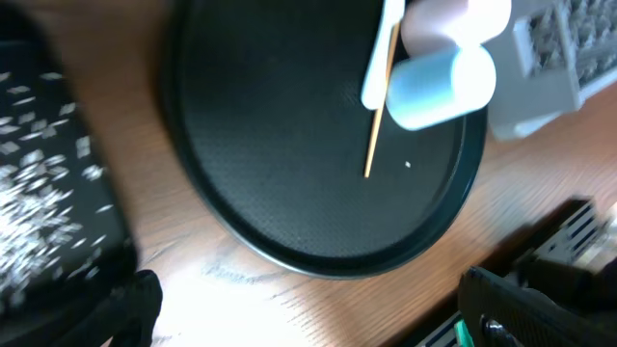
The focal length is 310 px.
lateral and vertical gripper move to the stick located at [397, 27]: 94 millimeters to the right, then 66 millimeters up
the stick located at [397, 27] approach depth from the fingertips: 303 millimeters
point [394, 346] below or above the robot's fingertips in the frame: below
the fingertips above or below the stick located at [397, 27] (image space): below
